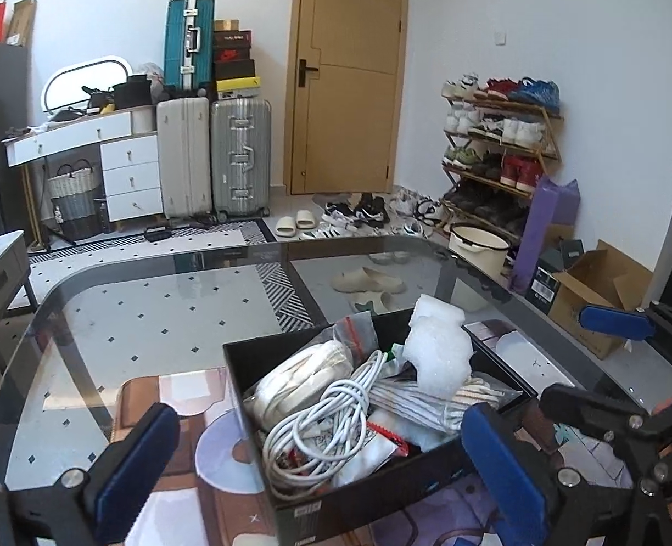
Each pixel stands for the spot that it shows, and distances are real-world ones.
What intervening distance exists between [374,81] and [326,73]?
39.8 cm

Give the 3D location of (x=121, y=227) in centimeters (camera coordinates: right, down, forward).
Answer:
(-129.3, -30.8, 173.9)

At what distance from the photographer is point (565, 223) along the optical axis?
130.3cm

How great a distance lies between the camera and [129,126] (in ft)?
4.83

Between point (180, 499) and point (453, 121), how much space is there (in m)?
1.95

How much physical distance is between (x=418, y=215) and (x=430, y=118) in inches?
31.67

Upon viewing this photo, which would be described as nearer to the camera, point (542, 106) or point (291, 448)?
point (291, 448)

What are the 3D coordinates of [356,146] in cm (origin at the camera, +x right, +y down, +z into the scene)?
(16.4, -101.4, 256.1)

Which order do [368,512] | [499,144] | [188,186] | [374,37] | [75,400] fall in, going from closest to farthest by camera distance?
[368,512] < [75,400] < [499,144] < [188,186] < [374,37]

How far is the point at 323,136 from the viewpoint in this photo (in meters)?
2.42

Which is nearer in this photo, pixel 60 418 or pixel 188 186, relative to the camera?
pixel 60 418

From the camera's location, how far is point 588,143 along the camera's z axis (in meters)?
1.18

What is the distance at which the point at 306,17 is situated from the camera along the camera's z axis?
1922 millimetres

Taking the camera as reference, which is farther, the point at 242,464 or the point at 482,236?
the point at 482,236

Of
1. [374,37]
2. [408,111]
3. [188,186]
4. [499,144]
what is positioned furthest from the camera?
[408,111]

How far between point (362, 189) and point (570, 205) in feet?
5.78

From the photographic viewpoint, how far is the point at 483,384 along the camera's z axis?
194mm

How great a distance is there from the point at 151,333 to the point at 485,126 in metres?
1.75

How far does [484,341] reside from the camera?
35.8 centimetres

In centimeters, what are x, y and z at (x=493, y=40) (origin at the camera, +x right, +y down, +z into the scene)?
(96.1, -144.3, 153.6)

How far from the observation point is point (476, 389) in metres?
0.19

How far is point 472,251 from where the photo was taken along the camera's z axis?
3.558ft

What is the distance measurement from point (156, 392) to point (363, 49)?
2.70 m
